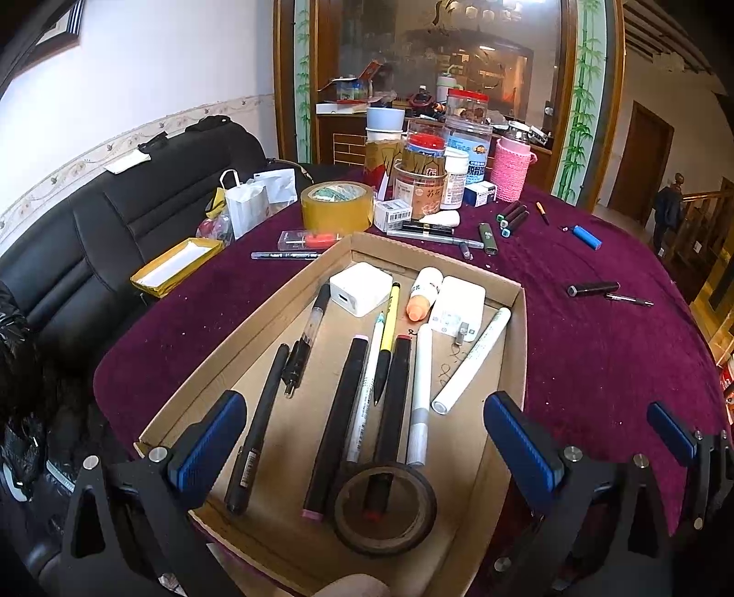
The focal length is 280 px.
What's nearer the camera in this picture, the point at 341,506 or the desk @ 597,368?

Looking at the point at 341,506 and the desk @ 597,368, what sits nearer the lens is the point at 341,506.

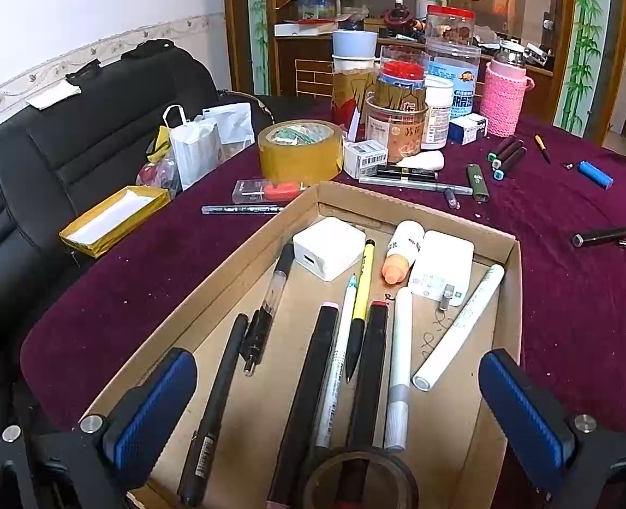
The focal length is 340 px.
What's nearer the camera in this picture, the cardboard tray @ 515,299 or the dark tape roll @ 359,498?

Looking at the cardboard tray @ 515,299 and the dark tape roll @ 359,498, what sits nearer the lens is the dark tape roll.

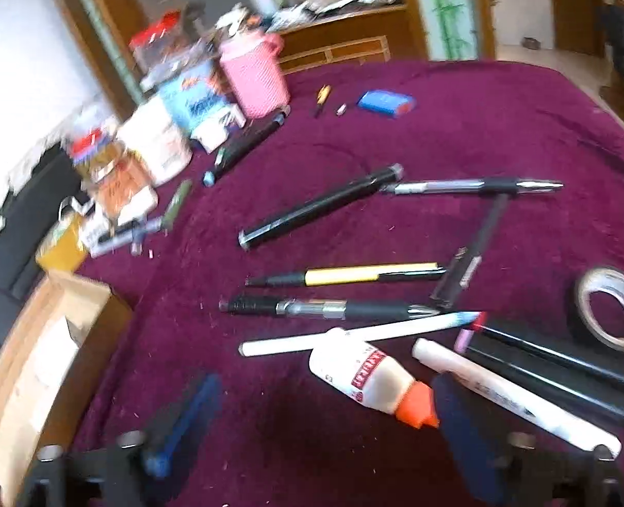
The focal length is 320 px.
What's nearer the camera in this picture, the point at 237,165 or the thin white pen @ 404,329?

Looking at the point at 237,165 and the thin white pen @ 404,329, what sits nearer the lens is the thin white pen @ 404,329.

